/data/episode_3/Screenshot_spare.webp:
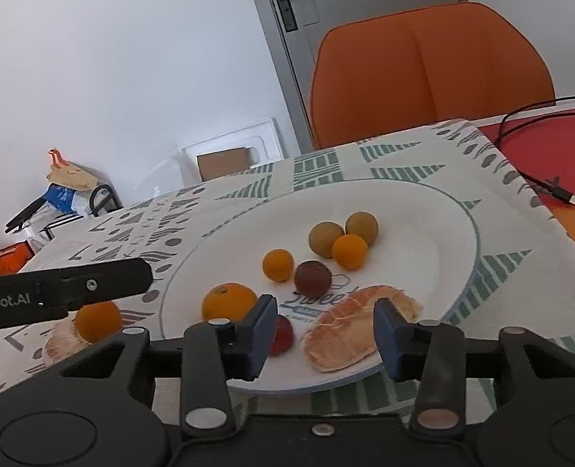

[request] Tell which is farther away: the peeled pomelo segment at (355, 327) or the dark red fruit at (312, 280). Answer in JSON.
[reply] {"answer": "dark red fruit"}
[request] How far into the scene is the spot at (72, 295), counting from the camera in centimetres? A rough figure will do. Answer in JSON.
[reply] {"answer_cm": 14}
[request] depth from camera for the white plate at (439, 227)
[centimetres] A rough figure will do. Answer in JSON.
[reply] {"answer_cm": 24}
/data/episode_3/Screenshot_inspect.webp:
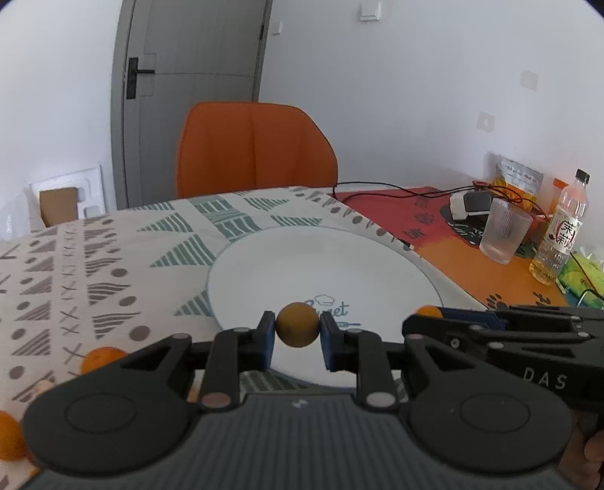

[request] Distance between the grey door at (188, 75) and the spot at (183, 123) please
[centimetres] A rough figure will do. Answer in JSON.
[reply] {"answer_cm": 28}
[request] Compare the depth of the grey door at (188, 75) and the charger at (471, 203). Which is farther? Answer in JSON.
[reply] {"answer": "grey door"}
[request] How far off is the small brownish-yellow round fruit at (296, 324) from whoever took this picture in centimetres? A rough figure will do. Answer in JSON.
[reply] {"answer_cm": 13}
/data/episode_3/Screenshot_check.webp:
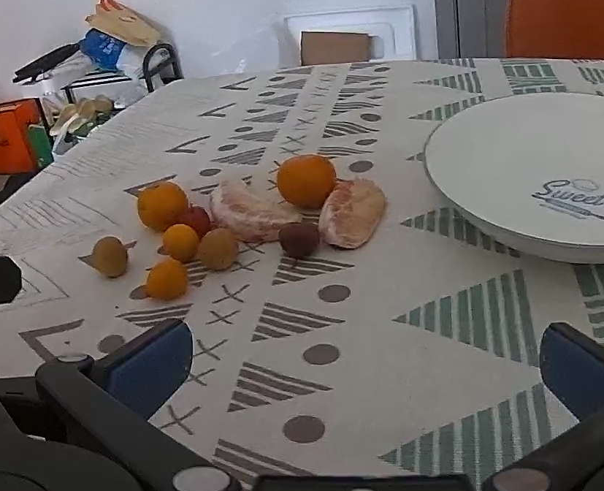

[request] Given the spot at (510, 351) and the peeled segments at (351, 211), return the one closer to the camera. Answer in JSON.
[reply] {"answer": "spot at (510, 351)"}
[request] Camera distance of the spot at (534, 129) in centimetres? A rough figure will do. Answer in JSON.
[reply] {"answer_cm": 38}
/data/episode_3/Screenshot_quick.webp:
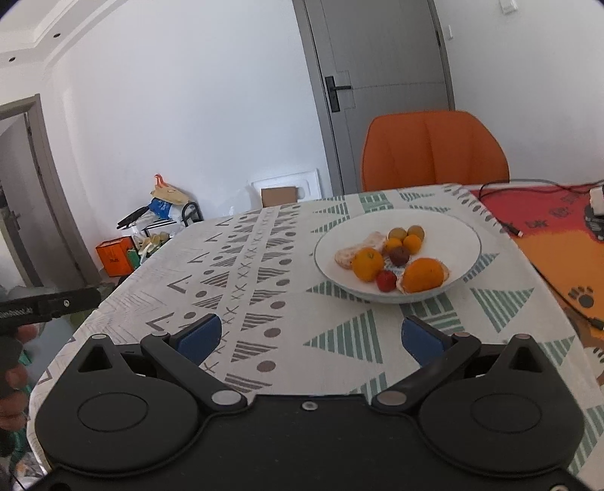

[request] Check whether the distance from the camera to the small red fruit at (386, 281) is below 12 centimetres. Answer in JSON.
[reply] {"answer": false}
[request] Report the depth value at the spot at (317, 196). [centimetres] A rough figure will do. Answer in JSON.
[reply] {"answer_cm": 181}
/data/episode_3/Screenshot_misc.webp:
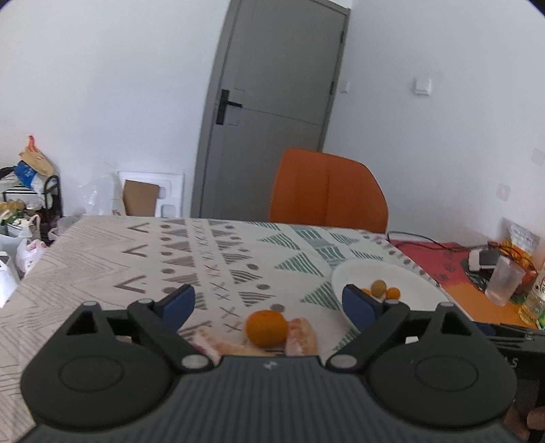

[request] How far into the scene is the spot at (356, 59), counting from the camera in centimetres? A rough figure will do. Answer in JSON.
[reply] {"answer_cm": 135}
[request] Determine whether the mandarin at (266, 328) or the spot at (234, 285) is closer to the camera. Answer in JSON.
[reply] {"answer": "mandarin at (266, 328)"}
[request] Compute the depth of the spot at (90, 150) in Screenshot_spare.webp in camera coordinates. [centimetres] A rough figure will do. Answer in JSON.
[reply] {"answer_cm": 180}
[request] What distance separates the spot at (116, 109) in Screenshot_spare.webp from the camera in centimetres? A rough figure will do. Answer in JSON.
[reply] {"answer_cm": 169}
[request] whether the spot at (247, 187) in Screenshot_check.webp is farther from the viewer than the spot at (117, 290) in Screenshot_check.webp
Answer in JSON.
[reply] {"answer": true}
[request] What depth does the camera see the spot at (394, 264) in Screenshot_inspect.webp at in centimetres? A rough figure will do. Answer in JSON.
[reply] {"answer_cm": 28}
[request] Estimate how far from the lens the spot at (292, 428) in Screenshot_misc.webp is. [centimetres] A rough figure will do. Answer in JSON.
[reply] {"answer_cm": 4}
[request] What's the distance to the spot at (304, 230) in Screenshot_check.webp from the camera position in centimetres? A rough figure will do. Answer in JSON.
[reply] {"answer_cm": 33}
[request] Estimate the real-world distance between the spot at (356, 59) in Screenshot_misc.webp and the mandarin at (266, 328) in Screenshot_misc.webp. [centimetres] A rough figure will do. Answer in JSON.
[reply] {"answer_cm": 176}
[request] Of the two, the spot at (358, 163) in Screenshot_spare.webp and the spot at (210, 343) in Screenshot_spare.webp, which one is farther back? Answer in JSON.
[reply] {"answer": "spot at (358, 163) in Screenshot_spare.webp"}
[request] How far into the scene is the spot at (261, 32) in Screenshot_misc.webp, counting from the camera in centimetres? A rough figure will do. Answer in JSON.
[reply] {"answer_cm": 129}
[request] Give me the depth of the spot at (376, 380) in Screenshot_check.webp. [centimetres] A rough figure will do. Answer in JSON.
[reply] {"answer_cm": 25}
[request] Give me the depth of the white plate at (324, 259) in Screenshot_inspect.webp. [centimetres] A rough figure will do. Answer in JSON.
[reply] {"answer_cm": 30}
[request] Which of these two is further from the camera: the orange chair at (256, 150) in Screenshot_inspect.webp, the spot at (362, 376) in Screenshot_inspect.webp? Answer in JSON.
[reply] {"answer": "orange chair at (256, 150) in Screenshot_inspect.webp"}
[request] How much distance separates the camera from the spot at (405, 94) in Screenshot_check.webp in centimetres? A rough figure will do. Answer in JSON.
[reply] {"answer_cm": 51}
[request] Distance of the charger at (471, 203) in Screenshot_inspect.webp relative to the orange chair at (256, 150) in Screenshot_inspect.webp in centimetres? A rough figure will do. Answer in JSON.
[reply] {"answer_cm": 56}
